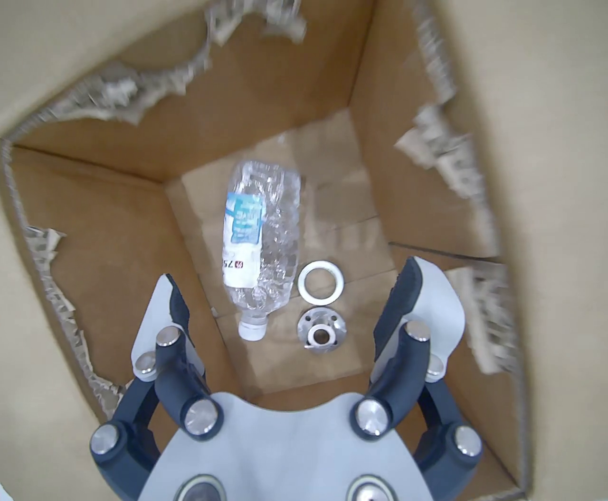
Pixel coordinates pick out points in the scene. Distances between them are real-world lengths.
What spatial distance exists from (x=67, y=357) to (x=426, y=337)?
0.187 metres

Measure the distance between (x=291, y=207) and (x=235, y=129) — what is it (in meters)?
0.090

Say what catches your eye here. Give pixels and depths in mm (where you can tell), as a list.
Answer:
- flat white ring (322, 283)
- crushed clear plastic bottle (262, 241)
- metal flange (322, 331): 266 mm

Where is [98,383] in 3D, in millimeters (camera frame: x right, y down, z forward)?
(-127, 81, 139)

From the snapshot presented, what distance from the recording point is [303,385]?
0.278 m

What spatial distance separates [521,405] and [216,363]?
0.855 feet

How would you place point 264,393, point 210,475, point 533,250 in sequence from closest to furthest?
point 210,475 < point 533,250 < point 264,393

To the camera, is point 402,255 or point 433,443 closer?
point 433,443

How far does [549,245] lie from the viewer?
0.080 meters

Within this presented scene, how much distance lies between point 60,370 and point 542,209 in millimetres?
243

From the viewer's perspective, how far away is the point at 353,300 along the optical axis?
259 mm

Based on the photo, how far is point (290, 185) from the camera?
0.238m

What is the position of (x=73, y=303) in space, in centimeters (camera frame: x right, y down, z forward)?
(-14.2, 3.1, 13.9)

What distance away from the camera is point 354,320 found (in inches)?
10.31

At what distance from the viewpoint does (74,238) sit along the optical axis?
150 millimetres

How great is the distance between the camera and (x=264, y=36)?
11.4cm

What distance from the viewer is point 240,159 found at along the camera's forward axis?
250 millimetres

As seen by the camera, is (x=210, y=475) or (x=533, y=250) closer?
(x=210, y=475)
